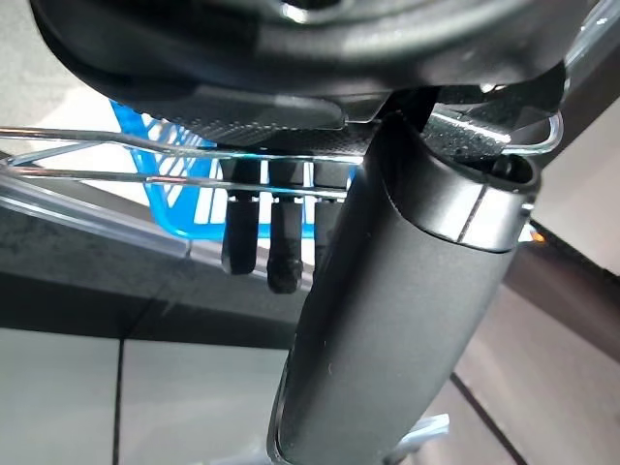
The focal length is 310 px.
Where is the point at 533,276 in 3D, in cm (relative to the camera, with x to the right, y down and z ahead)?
(77.5, 16.2, 111.2)

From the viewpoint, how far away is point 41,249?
56.3cm

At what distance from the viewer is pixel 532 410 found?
1.022 meters

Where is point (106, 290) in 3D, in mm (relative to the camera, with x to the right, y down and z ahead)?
(-446, 126, 672)

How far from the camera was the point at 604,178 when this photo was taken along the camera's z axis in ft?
2.791

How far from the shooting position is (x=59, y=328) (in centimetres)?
67.4

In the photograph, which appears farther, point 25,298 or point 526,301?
point 526,301

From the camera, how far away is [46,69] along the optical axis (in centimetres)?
52.7

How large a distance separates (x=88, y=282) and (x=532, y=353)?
1.309 meters

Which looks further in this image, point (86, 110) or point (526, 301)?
point (526, 301)

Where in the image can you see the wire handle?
(117, 139)

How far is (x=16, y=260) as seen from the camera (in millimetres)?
557

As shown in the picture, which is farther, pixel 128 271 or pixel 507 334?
pixel 507 334

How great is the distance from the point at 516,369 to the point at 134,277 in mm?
1220

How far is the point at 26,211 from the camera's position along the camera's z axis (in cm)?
51.5

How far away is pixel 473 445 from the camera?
3.720 feet

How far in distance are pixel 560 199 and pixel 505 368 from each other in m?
0.612

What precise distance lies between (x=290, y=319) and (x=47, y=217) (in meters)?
0.688
